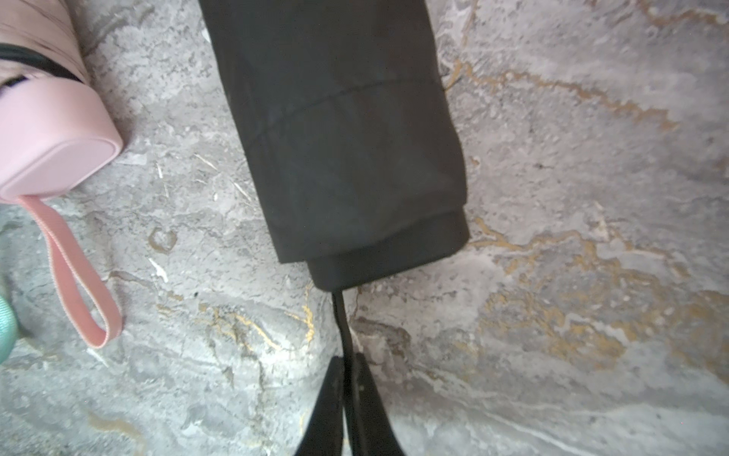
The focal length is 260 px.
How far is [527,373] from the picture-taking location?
99 mm

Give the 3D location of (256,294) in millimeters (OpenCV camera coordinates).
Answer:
(-42, 29, 113)

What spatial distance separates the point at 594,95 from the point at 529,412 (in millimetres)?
114

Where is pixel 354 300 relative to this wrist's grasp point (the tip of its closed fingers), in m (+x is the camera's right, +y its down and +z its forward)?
(0.001, -0.021, 0.012)

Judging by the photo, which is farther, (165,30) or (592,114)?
(165,30)

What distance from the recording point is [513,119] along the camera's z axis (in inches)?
3.77

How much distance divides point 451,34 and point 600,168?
72 millimetres

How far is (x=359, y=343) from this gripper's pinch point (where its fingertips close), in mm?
13

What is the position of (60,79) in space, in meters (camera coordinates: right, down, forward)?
(-0.114, -0.053, 0.100)

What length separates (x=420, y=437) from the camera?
0.106 m

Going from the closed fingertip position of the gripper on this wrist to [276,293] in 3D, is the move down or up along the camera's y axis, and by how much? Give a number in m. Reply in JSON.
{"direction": "up", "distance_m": 0.023}

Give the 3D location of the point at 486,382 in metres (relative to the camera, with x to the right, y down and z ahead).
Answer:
(0.054, 0.059, 0.101)

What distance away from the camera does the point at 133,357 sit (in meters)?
0.124

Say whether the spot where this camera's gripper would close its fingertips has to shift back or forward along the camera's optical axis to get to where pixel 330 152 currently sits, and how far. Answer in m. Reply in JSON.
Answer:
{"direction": "back", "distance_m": 0.025}

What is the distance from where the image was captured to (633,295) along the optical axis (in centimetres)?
9.3

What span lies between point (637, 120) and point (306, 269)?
0.437 feet

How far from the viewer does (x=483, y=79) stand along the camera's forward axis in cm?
9.6

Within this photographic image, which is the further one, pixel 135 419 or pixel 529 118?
pixel 135 419

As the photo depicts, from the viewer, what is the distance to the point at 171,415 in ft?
0.402

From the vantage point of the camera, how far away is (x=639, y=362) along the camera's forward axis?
0.094m

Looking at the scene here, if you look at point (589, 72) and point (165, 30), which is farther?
point (165, 30)

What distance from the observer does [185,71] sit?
0.371 feet

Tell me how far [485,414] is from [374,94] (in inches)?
4.68

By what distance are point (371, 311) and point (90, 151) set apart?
0.133 meters

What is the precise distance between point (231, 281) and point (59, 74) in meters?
0.102
